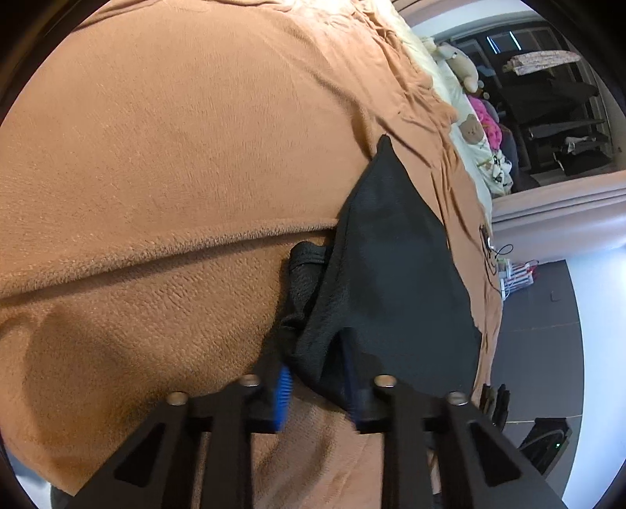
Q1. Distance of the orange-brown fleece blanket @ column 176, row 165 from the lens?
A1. 9 centimetres

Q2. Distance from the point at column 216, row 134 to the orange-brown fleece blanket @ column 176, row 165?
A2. 3 centimetres

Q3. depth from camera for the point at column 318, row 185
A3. 16 centimetres

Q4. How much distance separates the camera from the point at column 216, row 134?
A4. 11 centimetres

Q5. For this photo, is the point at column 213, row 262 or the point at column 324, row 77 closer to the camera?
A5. The point at column 213, row 262

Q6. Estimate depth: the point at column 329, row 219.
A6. 15 centimetres

